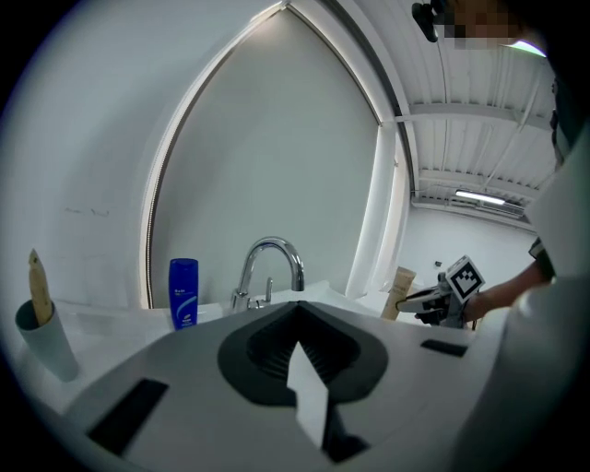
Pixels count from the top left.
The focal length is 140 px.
Input: Estimate the real-world distance between point <247, 282> and point <346, 169>.
Output: That's roughly 95.6 centimetres.
Input: Is distance camera to point <282, 218> smaller than 100 centimetres?
Output: Yep
Input: Distance from camera: which is greater, point <261, 195> or point <346, 169>?
Output: Point <346, 169> is the more distant one.
Input: How far off is point <282, 109> from whoever took this picture?
Output: Depth: 46.7 centimetres.
Input: Need to know the nearer one: point <324, 146> or point <222, 155>.
Output: point <222, 155>
